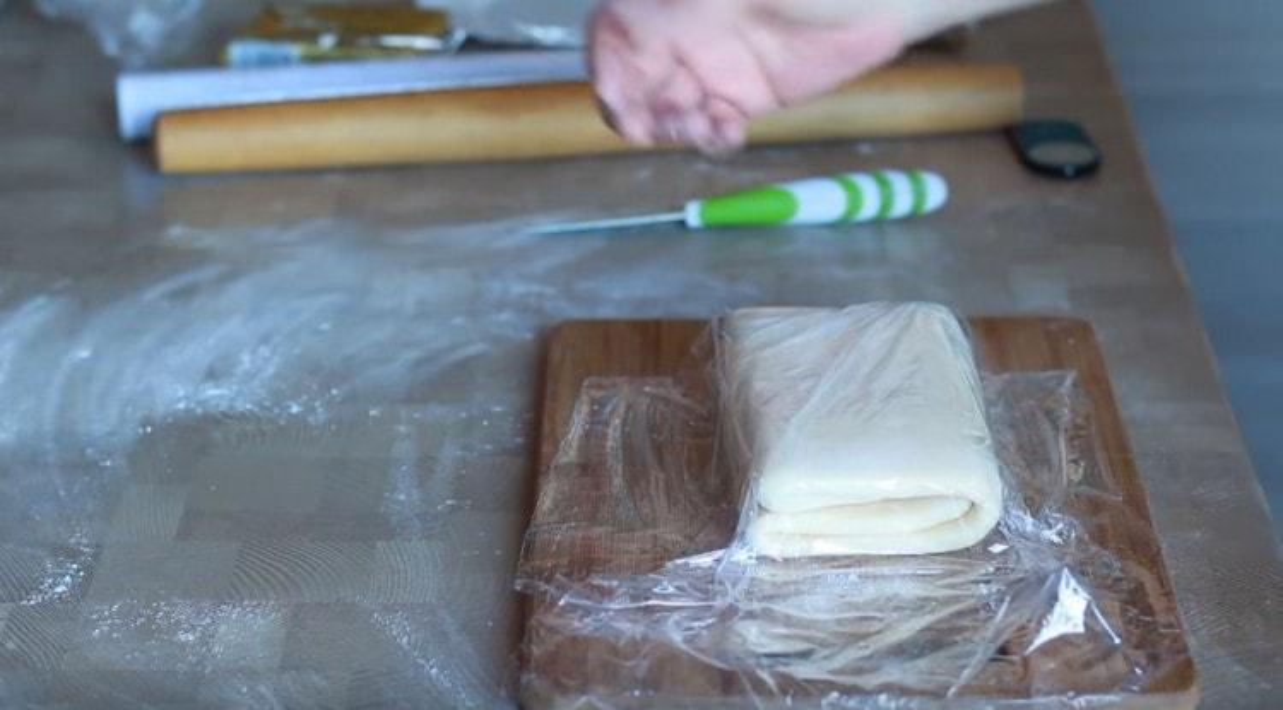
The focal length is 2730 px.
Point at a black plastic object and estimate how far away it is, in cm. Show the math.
Pixel: (1056, 147)
Edges: (1008, 134), (1099, 161)
Span in pixels = √((1099 − 1008)² + (161 − 134)²) = 95 px
True span ≈ 4.5 cm
Distance from the camera = focal length × true span ÷ span in pixels = 2730 × 4.5 ÷ 95 = 129.3 cm
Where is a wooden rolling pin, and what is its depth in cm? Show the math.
Pixel: (560, 120)
Edges: (156, 141), (1018, 100)
Span in pixels = √((1018 − 156)² + (141 − 100)²) = 863 px
True span ≈ 41.2 cm
Distance from the camera = focal length × true span ÷ span in pixels = 2730 × 41.2 ÷ 863 = 130.3 cm
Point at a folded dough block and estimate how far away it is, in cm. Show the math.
Pixel: (859, 430)
Edges: (726, 324), (989, 529)
Span in pixels = √((989 − 726)² + (529 − 324)²) = 333 px
True span ≈ 12.7 cm
Distance from the camera = focal length × true span ÷ span in pixels = 2730 × 12.7 ÷ 333 = 104.1 cm
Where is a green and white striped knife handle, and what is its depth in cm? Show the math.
Pixel: (825, 201)
Edges: (685, 214), (948, 190)
Span in pixels = √((948 − 685)² + (214 − 190)²) = 264 px
True span ≈ 12.1 cm
Distance from the camera = focal length × true span ÷ span in pixels = 2730 × 12.1 ÷ 264 = 125.1 cm
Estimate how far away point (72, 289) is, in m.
1.230
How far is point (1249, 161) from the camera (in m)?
1.323
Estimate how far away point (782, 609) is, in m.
1.028
